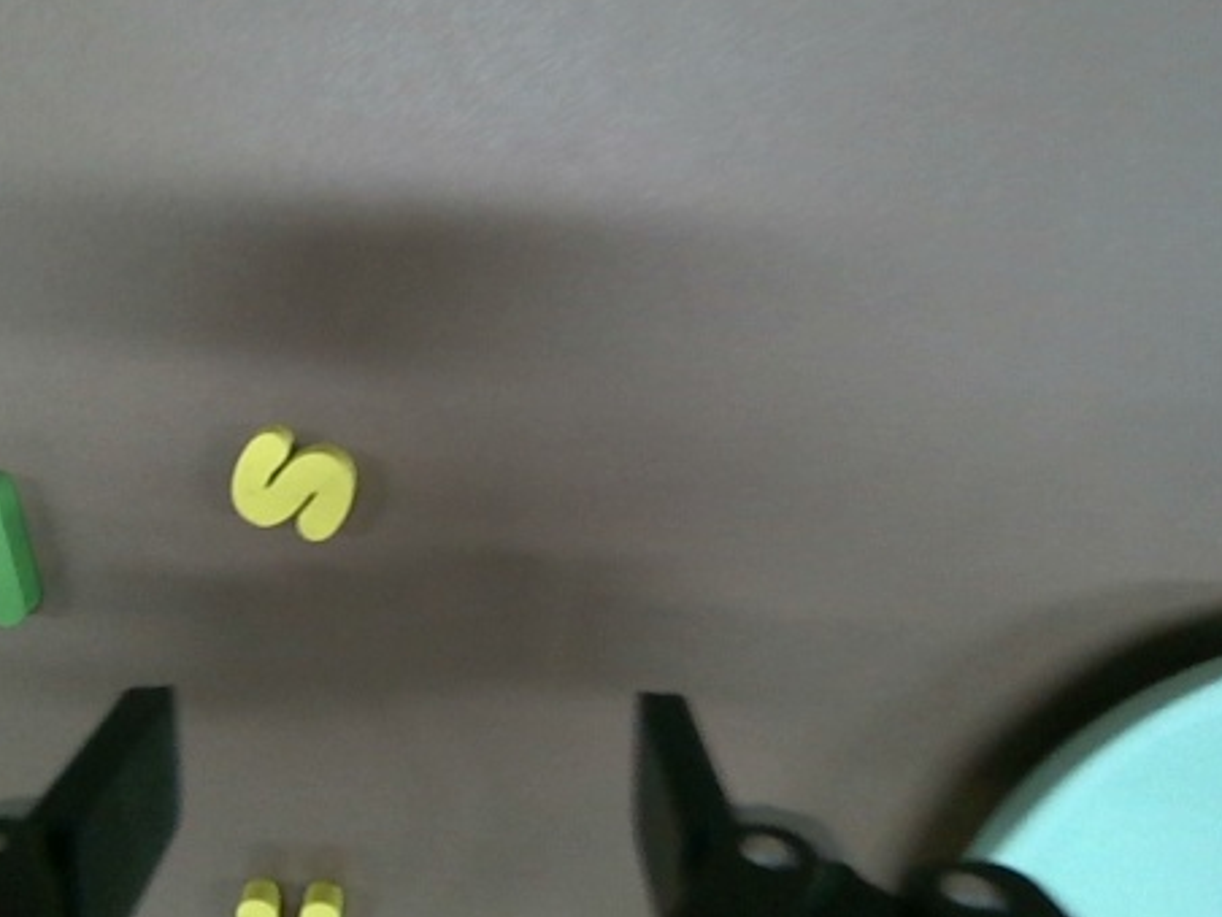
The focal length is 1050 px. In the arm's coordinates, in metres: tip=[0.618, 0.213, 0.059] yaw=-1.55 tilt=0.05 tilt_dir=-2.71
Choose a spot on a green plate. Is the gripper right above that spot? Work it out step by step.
Green plate: pixel (1209, 818)
Where the gripper would land: (424, 584)
Offset right in the image ≈ 0.178 m
Offset up in the image ≈ -0.057 m
Image right, in the arm's axes = (cos(yaw), sin(yaw)) = (cos(-1.55), sin(-1.55)) = (0.021, -1.000)
Image up, in the arm's axes = (-sin(yaw), cos(yaw)) = (1.000, 0.021)
Move = offset right · image right + offset up · image up = 0.178 · (0.021, -1.000) + (-0.057) · (1.000, 0.021) = (-0.053, -0.179) m
Goal = tip + move = (0.618, 0.213) + (-0.053, -0.179) = (0.565, 0.034) m
Length of the move = √((-0.053)² + (-0.179)²) = 0.187 m
Lined up (within 0.02 m)? 0.187 ≥ 0.02, so no
